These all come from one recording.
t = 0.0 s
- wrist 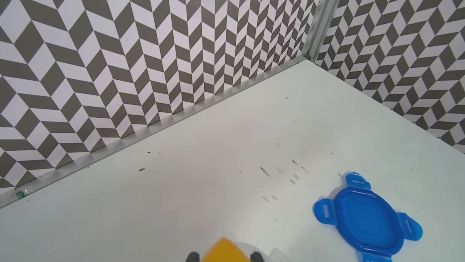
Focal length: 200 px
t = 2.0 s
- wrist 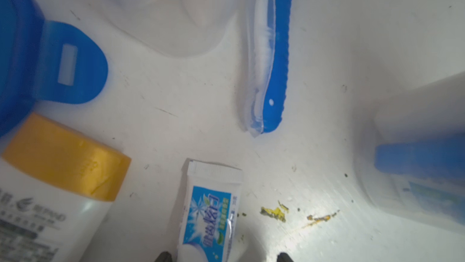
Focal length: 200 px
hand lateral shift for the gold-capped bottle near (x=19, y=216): 6.5 cm left
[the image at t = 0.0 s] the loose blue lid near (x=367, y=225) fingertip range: 25.0 cm
